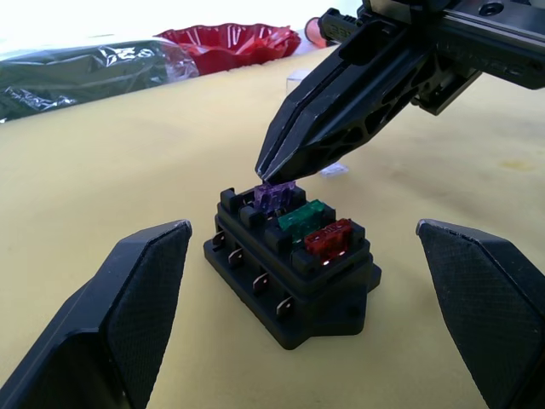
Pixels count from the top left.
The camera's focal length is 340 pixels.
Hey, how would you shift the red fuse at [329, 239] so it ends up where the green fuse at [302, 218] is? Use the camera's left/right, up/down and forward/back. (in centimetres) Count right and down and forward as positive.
-0.9, -0.7, +0.6
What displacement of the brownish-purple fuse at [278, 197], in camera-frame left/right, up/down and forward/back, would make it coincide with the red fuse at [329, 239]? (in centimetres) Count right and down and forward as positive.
+1.8, +1.5, -2.0
